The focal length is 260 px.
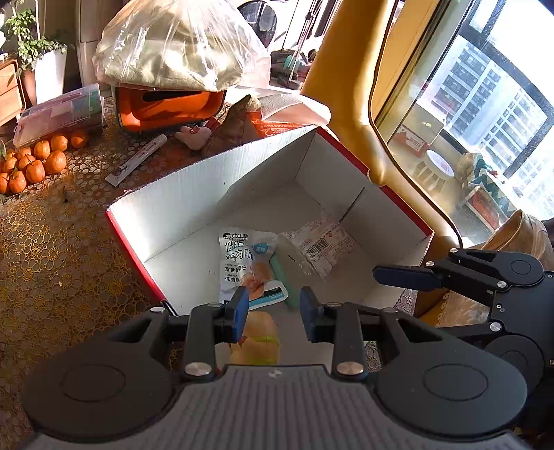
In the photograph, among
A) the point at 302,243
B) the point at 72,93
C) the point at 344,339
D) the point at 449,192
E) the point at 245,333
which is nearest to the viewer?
the point at 344,339

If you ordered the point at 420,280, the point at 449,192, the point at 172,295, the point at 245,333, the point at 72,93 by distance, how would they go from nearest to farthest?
1. the point at 420,280
2. the point at 245,333
3. the point at 172,295
4. the point at 72,93
5. the point at 449,192

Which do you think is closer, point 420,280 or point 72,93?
point 420,280

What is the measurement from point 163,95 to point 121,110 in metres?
0.07

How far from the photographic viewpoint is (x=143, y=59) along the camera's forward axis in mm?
246

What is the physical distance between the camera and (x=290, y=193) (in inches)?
15.10

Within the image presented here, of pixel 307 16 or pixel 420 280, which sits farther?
pixel 307 16

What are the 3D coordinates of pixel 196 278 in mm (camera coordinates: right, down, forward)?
(-86, 53, 275)

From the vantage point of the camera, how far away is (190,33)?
0.843ft

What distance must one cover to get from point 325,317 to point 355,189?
0.26m

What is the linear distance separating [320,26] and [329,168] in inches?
94.10

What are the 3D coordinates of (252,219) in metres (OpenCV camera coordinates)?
(-0.028, -0.014, 0.339)

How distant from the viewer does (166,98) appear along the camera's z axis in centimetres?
33.9

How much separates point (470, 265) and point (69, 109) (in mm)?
574

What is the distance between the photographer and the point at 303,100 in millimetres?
345

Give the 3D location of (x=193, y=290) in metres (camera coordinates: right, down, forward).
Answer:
(-0.087, 0.066, 0.266)

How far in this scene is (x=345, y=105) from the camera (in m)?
0.52

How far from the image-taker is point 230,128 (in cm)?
37.8

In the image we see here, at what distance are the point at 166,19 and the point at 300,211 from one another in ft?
1.09

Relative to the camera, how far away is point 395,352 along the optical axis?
0.07 m

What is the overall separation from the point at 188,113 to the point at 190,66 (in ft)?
0.37

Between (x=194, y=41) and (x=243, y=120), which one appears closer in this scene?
(x=194, y=41)

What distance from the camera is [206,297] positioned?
266 mm
